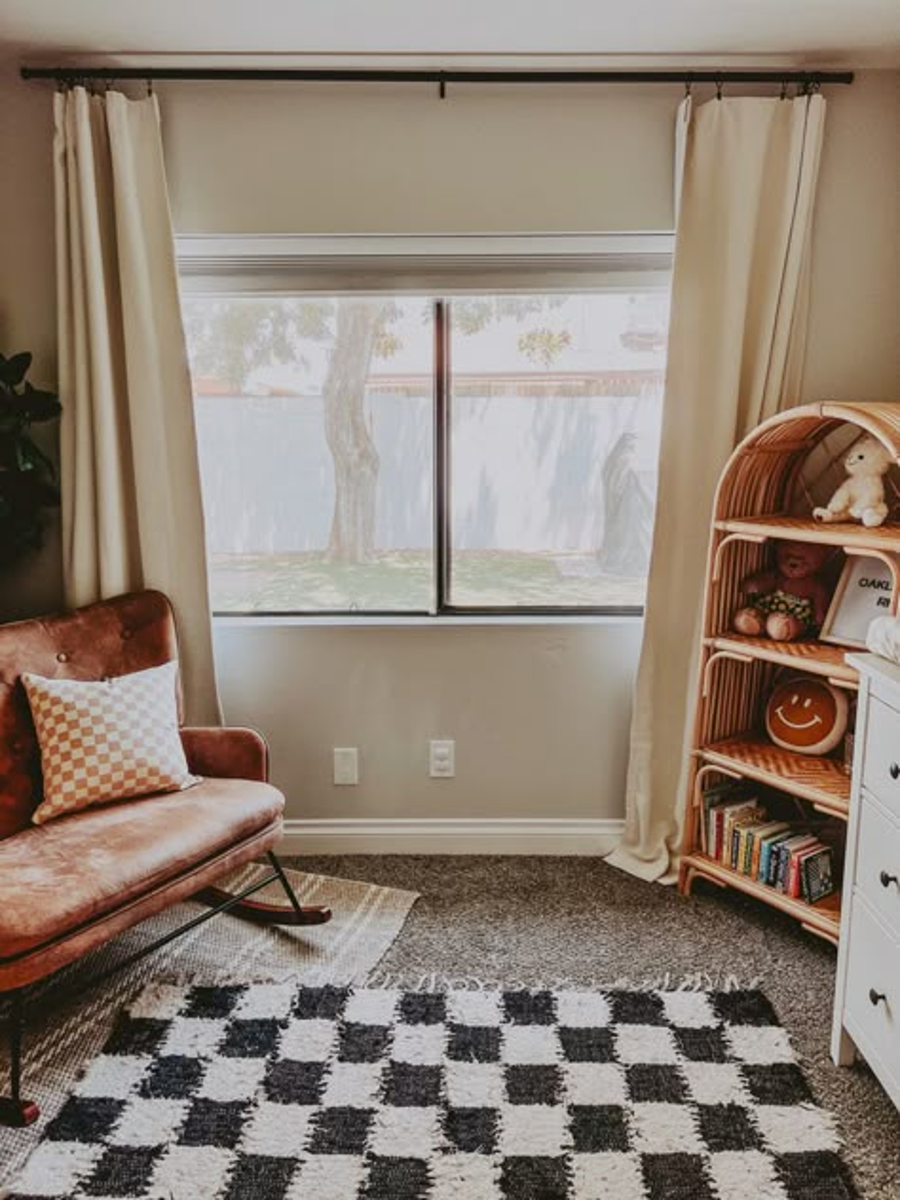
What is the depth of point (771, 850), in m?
2.561
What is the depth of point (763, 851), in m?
2.592
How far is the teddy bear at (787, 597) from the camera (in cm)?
265.0
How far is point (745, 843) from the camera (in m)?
2.641
